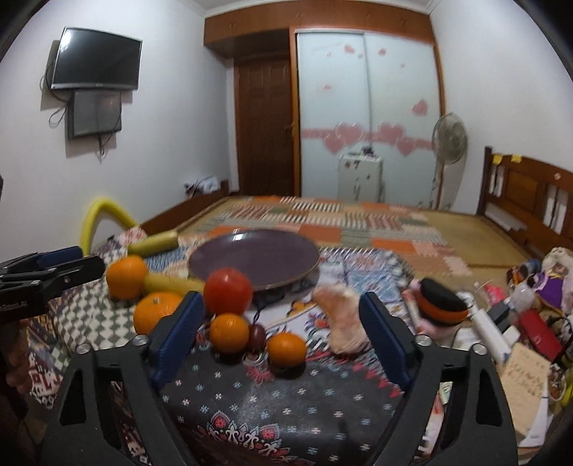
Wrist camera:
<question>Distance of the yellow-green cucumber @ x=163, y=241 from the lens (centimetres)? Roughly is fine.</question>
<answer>From the viewpoint of this photo, the yellow-green cucumber @ x=163, y=241 is 39 cm away.</answer>
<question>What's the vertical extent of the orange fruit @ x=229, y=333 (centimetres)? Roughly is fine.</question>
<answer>The orange fruit @ x=229, y=333 rises 4 cm from the tabletop.</answer>
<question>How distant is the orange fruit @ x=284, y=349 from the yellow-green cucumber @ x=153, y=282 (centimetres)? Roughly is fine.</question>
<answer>The distance of the yellow-green cucumber @ x=153, y=282 from the orange fruit @ x=284, y=349 is about 18 cm.</answer>
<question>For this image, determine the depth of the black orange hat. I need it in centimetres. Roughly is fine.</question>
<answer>From where the picture was taken, the black orange hat is about 35 cm away.</answer>
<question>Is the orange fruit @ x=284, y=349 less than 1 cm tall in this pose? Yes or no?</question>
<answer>no</answer>
